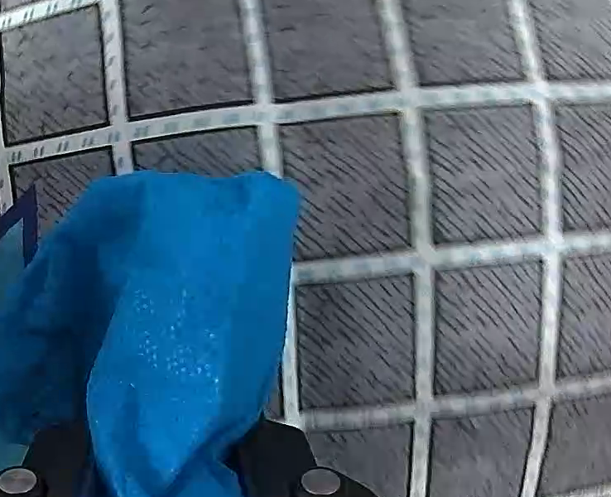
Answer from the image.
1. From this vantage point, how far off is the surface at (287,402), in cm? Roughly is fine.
It's roughly 15 cm from the lens.
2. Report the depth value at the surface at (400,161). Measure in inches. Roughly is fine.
The camera is 6 in from the surface at (400,161).
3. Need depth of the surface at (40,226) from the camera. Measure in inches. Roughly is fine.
It's about 5 in away.
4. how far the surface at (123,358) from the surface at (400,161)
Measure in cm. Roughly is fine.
I get 9 cm.
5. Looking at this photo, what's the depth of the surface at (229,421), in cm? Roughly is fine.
Somewhere near 8 cm.
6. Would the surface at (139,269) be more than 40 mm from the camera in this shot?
Yes
